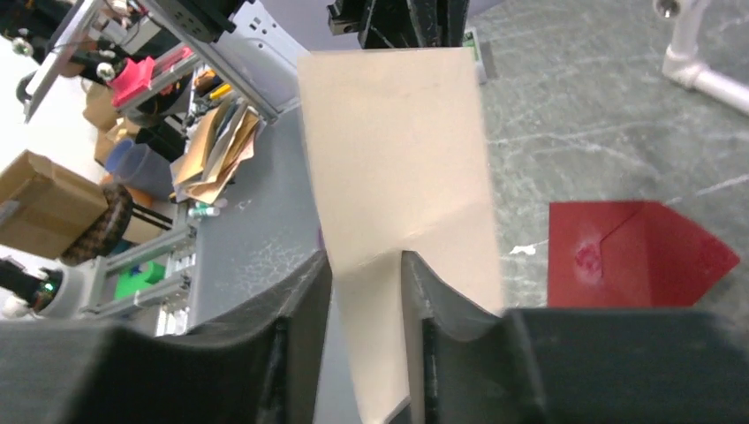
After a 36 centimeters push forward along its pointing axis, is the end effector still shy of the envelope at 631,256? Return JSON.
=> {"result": false}
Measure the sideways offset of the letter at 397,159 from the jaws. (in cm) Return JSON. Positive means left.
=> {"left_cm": -1.3}
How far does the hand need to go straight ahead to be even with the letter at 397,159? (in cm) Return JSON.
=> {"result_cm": 3.9}
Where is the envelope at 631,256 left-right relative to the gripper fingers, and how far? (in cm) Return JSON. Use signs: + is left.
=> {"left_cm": -31.0}
